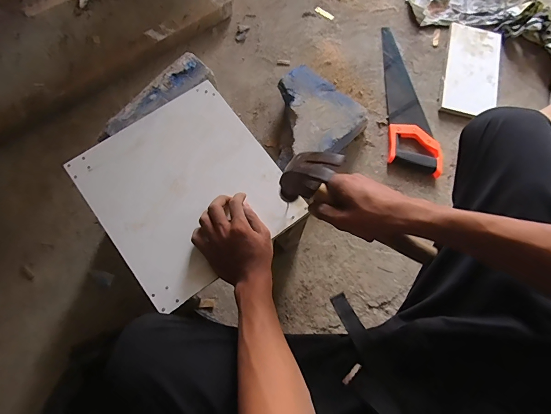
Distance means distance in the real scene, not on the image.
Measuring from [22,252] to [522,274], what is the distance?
2.814 ft

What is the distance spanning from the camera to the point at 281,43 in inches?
33.97

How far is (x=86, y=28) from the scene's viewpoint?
840 mm

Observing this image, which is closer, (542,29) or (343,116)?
(343,116)

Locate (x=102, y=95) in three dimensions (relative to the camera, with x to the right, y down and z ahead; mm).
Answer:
(-419, -266, 776)

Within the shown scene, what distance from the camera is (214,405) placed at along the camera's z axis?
13.45 inches

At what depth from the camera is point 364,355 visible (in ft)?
1.310

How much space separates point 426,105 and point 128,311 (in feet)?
2.774

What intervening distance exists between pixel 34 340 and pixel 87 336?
0.099 metres

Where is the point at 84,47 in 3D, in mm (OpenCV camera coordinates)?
(-494, -407, 833)

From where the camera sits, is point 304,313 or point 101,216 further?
point 304,313

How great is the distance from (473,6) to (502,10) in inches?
2.96

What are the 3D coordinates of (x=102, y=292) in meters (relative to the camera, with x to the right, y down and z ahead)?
(-0.356, 0.176, 0.640)

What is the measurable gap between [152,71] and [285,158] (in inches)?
16.30

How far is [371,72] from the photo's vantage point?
0.842 meters

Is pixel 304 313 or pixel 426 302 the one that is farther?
pixel 304 313

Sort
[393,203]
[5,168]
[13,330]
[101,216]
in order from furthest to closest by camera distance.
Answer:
[5,168] > [13,330] > [101,216] > [393,203]

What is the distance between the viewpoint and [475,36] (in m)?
0.884

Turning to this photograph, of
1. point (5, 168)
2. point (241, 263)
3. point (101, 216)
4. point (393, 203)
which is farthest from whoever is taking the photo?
point (5, 168)

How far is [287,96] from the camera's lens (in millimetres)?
741

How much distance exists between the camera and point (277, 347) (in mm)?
333

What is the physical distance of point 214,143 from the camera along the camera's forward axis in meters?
0.532

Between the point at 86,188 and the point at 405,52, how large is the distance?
0.829 meters
